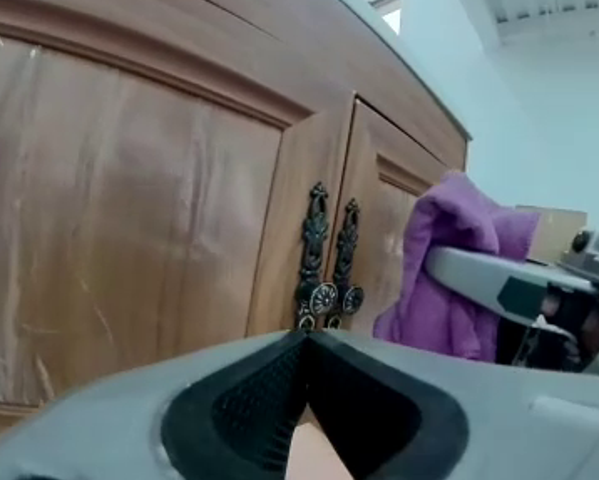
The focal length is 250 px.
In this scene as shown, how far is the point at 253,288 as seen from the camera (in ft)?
0.517

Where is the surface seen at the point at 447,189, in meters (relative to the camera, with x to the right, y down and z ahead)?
(0.091, -0.029, 0.140)

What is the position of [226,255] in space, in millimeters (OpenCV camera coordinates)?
(-42, 9, 143)

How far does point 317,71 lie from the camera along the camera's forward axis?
147mm

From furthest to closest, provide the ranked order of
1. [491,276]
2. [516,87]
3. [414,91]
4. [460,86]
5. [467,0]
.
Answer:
[460,86] > [516,87] > [467,0] > [414,91] > [491,276]

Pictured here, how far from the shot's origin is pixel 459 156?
1.077 ft

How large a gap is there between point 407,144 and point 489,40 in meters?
2.966

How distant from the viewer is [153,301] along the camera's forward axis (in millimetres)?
123

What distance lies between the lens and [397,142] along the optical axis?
0.218 metres

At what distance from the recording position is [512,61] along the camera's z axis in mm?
1621

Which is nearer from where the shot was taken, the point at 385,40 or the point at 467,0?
the point at 385,40

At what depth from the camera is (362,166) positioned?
0.631 feet

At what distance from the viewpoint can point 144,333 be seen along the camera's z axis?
0.122 meters

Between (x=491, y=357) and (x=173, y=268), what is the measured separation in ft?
0.668

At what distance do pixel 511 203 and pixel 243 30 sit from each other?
2.483 meters

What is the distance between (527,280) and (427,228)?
0.066m

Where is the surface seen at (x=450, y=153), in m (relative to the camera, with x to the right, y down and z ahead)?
(0.211, -0.117, 0.305)

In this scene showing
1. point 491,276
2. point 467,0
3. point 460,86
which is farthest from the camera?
point 460,86

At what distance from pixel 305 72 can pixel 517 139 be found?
2591 millimetres

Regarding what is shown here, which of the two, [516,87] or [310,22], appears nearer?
[310,22]

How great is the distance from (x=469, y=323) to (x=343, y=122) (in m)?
0.164

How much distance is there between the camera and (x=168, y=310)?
0.420 ft

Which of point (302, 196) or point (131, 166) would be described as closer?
point (131, 166)
